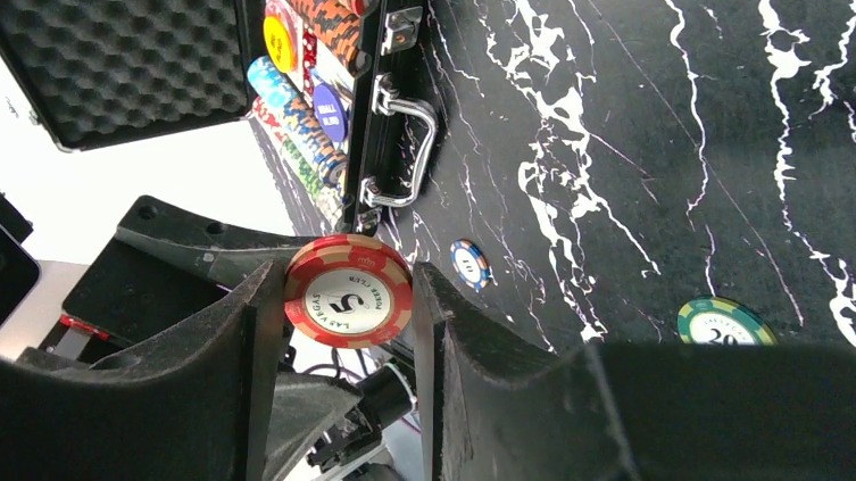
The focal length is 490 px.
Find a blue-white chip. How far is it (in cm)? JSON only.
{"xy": [468, 262], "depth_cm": 37.0}
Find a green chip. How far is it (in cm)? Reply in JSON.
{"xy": [716, 322], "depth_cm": 21.1}
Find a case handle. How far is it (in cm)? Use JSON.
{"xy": [392, 105], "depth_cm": 31.8}
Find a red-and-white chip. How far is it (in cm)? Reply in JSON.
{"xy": [348, 282], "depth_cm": 14.7}
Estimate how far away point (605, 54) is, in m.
0.208
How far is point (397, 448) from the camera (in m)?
0.696
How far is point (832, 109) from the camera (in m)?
0.150
